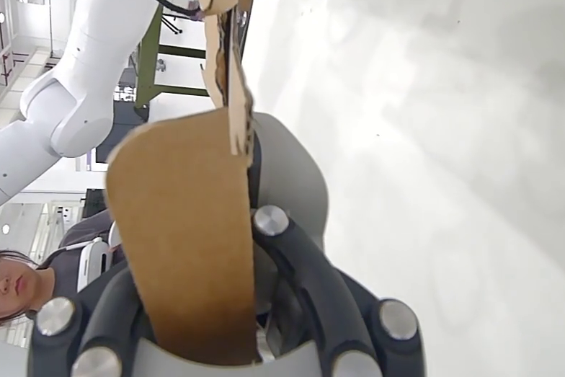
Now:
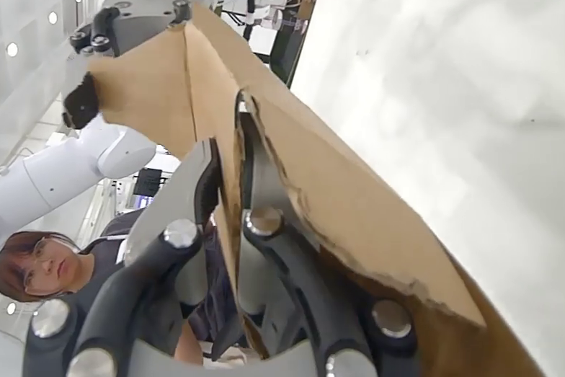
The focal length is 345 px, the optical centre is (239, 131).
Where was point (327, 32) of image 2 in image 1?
[271, 2]
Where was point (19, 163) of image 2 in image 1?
out of view
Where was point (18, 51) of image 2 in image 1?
out of view
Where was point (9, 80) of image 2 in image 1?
out of view
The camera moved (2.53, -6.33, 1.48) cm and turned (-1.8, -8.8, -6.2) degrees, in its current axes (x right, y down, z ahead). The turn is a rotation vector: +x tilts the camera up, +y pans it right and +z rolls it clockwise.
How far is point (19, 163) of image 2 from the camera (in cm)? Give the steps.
Match in image 1: out of view, so can't triangulate
Depth by eye ≈ 49.8 cm
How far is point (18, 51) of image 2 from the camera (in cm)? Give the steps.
Match in image 1: out of view, so can't triangulate
Depth by eye ≈ 570.7 cm
